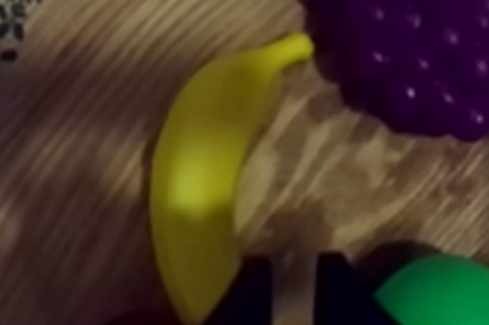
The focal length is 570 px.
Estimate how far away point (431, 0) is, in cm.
20.8
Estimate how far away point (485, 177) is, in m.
0.27
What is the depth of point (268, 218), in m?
0.25
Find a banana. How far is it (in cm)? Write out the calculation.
Position in the image: (218, 109)
Edge pixels: (167, 291), (250, 52)
Span in the image = sqrt((250 - 167)^2 + (291 - 52)^2) = 253 px
Actual span ≈ 10.4 cm
Distance from the camera = focal length * actual span / span in the image = 570 * 10.4 / 253 = 23.4 cm
